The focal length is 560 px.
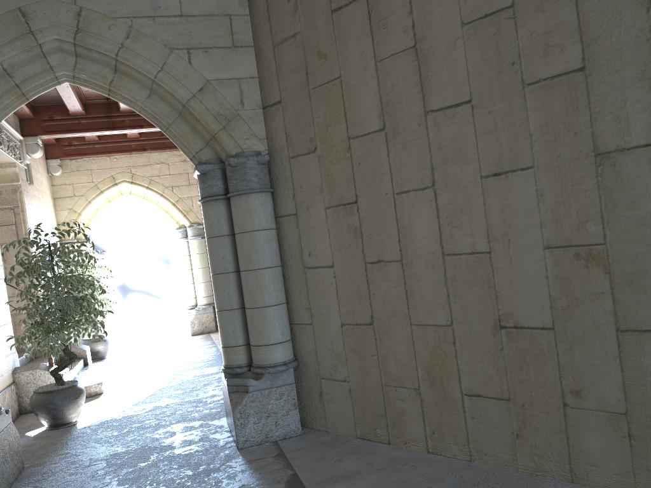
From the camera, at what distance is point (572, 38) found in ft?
7.15

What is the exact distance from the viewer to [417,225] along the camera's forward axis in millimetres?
2806

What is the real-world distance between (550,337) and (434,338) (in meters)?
0.59

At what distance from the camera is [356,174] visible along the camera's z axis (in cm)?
305

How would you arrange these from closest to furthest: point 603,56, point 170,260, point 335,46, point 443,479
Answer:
point 603,56 → point 443,479 → point 335,46 → point 170,260

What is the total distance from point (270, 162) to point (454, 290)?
4.89 feet

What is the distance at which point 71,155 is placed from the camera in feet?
27.4

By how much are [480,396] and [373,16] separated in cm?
195

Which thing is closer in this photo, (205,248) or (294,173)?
(294,173)

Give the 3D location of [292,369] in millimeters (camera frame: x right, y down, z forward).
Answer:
(-205, 610, 3457)

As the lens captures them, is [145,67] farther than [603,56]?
Yes

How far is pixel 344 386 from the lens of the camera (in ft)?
10.9

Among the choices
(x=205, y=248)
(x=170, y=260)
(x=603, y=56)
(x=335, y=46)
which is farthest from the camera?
(x=170, y=260)

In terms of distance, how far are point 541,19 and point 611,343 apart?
132cm

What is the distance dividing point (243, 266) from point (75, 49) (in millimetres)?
1559

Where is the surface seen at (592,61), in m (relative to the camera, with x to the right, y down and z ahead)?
(1.02, -0.79, 2.14)

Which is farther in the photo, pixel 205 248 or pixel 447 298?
pixel 205 248

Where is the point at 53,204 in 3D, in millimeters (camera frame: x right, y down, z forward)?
(-4016, -963, 8303)

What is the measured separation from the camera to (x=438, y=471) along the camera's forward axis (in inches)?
106

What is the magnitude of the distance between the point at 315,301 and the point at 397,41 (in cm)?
151

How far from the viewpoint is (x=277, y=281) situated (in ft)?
11.3

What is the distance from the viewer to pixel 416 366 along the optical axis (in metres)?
2.92

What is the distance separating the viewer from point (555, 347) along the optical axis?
238 centimetres
